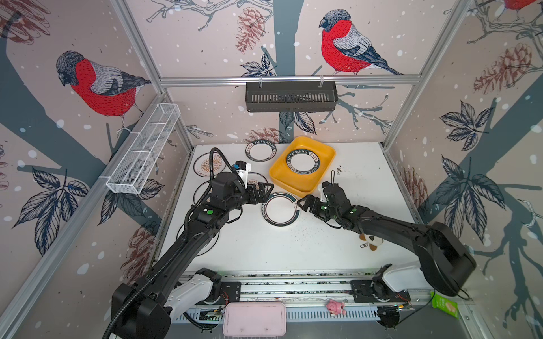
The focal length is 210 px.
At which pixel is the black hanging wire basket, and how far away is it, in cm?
(320, 96), 95.2 cm
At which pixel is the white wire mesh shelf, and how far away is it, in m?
(140, 148), 0.783 m
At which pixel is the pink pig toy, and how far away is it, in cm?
(334, 308), 68.8 cm
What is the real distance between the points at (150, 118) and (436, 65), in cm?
122.0
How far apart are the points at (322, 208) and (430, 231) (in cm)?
34.1
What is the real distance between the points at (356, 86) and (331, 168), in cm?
43.1
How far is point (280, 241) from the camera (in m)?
0.87
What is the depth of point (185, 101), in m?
1.05
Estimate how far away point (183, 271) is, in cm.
46.3
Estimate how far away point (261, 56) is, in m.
0.90
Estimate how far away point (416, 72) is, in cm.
93.2
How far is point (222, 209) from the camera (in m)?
0.59
